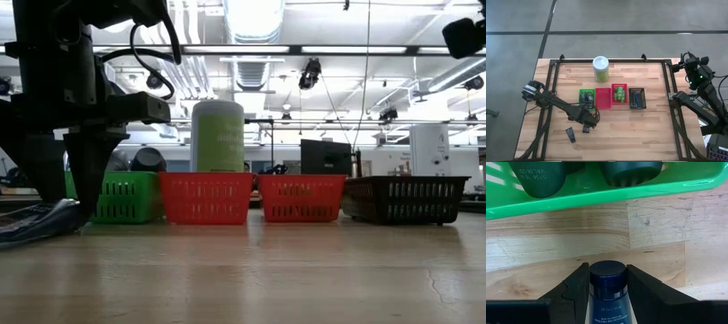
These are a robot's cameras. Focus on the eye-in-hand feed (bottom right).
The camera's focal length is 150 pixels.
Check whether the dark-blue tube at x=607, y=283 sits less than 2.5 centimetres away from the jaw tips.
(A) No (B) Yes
B
